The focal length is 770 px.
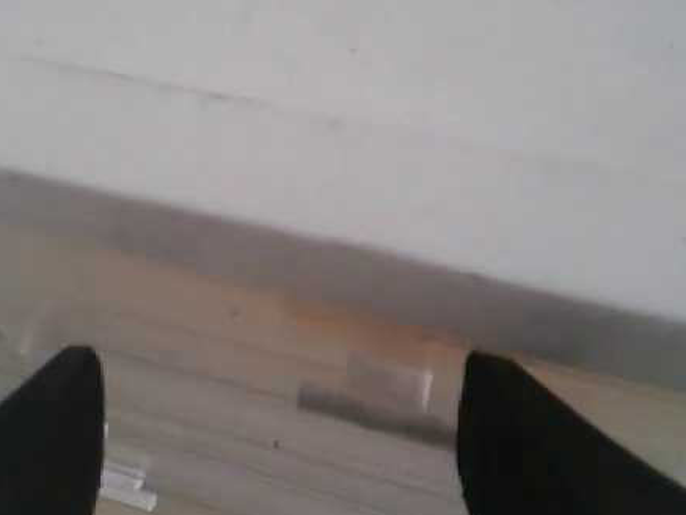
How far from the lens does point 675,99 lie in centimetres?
10.4

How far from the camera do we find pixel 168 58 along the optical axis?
0.108m

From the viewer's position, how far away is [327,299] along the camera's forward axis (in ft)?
0.333

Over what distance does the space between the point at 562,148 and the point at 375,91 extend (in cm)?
2.6

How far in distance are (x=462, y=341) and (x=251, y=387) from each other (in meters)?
0.078

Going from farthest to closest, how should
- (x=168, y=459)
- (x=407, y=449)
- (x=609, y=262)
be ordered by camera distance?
1. (x=168, y=459)
2. (x=407, y=449)
3. (x=609, y=262)

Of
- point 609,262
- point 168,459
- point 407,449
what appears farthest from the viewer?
point 168,459

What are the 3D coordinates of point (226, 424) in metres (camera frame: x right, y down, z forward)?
(-0.028, 0.040, 0.190)

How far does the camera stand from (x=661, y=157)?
0.322 feet

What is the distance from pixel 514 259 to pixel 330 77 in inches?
1.47

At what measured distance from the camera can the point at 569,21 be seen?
0.112 m

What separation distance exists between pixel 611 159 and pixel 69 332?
4.89 inches

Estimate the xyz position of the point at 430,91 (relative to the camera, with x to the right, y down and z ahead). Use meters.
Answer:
(0.012, -0.023, 0.105)

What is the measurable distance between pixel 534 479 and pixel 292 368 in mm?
67

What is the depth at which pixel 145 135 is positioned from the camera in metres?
0.099

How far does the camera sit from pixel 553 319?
9.1 centimetres

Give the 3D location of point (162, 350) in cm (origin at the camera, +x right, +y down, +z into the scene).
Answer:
(-3.9, 2.0, 16.9)

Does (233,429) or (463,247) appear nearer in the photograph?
(463,247)

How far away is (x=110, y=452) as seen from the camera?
26.4 centimetres

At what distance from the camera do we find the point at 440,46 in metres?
0.110

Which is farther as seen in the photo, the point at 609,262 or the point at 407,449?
the point at 407,449

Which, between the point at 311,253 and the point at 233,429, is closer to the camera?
the point at 311,253
